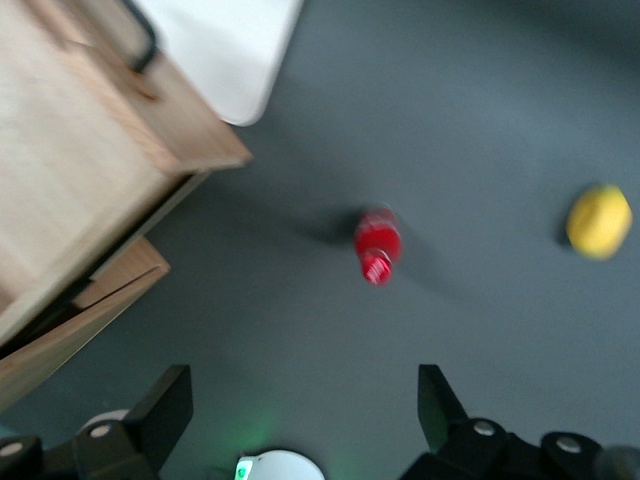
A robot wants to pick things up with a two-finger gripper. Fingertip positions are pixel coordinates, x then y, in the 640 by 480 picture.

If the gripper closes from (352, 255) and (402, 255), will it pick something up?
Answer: Yes

